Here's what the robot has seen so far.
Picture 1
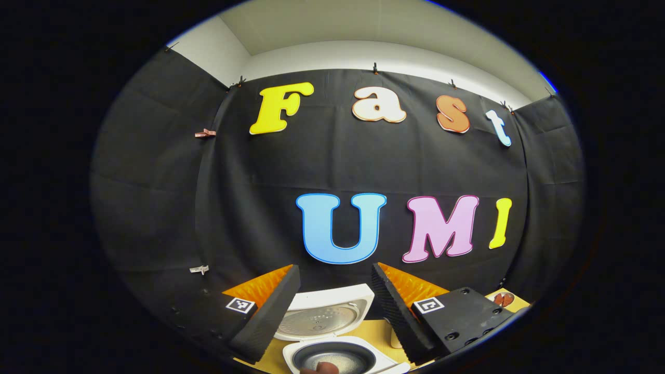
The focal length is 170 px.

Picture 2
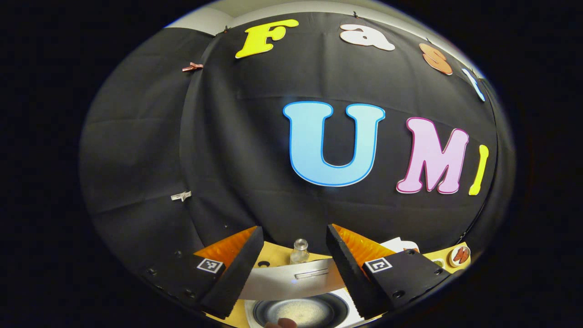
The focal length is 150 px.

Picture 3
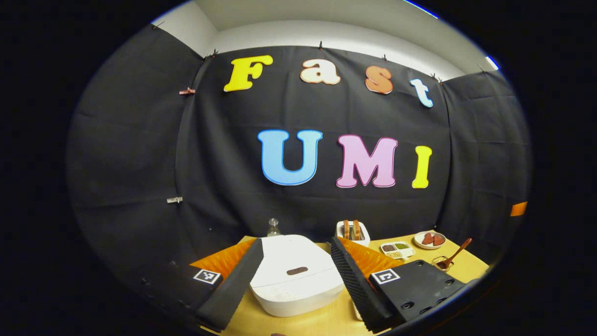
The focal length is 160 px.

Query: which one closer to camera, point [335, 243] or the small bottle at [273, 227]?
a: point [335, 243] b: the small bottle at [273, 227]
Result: a
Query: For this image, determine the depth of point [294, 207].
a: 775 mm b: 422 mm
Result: a
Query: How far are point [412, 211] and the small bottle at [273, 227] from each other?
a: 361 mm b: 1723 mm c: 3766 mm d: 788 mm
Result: d
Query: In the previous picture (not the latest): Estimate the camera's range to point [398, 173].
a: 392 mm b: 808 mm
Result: a
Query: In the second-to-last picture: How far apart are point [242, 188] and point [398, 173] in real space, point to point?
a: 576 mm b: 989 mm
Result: a
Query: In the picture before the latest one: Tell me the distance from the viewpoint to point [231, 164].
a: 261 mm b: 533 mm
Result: b
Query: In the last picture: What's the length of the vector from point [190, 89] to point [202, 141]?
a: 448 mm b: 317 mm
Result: a
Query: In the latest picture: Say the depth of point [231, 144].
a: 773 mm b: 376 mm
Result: a
